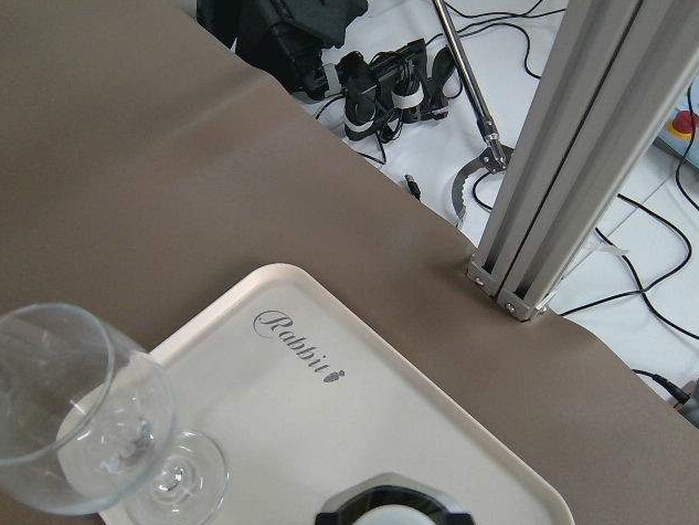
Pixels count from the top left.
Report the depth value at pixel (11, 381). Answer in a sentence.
From the lens, pixel (11, 381) is about 20.6 centimeters away.

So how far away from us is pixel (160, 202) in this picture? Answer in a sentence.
Pixel (160, 202) sits 49.3 centimeters from the camera.

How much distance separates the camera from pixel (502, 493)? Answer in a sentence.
Pixel (502, 493) is at a depth of 35.0 centimeters.

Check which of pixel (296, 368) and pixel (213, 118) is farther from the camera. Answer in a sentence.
Between pixel (296, 368) and pixel (213, 118), the one lying at greater depth is pixel (213, 118).

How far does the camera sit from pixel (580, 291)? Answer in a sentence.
Relative to the camera, pixel (580, 291) sits at a depth of 55.9 centimeters.

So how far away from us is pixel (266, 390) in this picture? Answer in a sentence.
Looking through the camera, pixel (266, 390) is about 38.9 centimeters away.

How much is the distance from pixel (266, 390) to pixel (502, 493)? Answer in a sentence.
The vector from pixel (266, 390) to pixel (502, 493) has a length of 18.3 centimeters.

